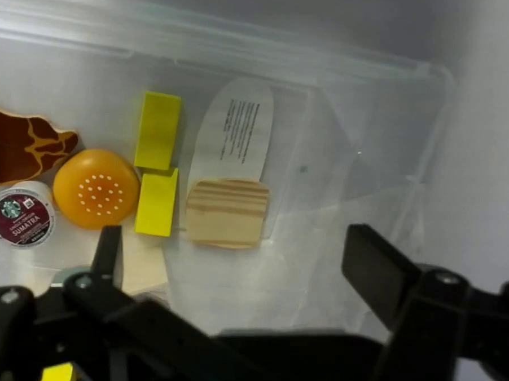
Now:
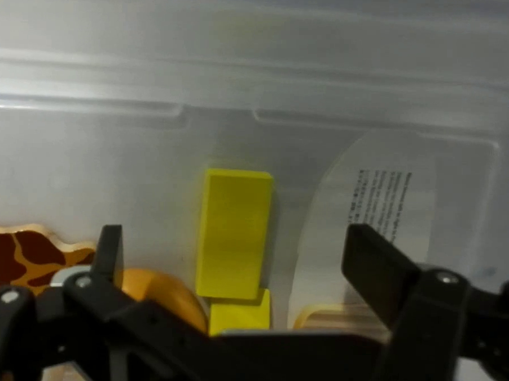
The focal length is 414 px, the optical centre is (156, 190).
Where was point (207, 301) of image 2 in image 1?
[141, 171]
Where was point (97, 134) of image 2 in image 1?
[81, 63]
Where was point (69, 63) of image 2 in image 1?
[67, 18]
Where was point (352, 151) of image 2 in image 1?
[229, 88]
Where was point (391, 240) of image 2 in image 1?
[247, 143]
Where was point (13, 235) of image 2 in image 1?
[28, 119]
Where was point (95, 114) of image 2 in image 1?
[81, 51]
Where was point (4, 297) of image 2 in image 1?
on the gripper
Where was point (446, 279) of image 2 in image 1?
on the gripper
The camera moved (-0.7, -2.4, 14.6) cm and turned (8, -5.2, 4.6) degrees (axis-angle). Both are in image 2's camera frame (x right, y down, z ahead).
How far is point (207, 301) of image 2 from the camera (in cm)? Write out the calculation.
In image 1: (141, 171)
Lens distortion: small
With the camera's turn undone = (141, 171) rotated by (-8, 5.2, -4.6) degrees = (179, 229)
Disparity in y = 229 − 301 = -72 px
Pixels from centre = 229 − 190 = 39 px
Depth = (focal length × move down − pixels from centre × move ahead) / disparity = (414 × (-2.4) − 39 × 14.6) / (-72) = (-993.6 − 569.4) / (-72) = -1563 / (-72) = 21.7 cm
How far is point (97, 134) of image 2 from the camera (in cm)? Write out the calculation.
In image 1: (81, 63)
Lens distortion: small
With the camera's turn undone = (81, 63) rotated by (-8, 5.2, -4.6) degrees = (114, 130)
Disparity in x = 114 − 97 = 17 px
Pixels from centre = 114 − 156 = -42 px
Depth = (focal length × move right − pixels from centre × move ahead) / disparity = (414 × (-0.7) − (-42) × 14.6) / 17 = (-289.8 − (-613.2)) / 17 = 323.4 / 17 = 19.0 cm
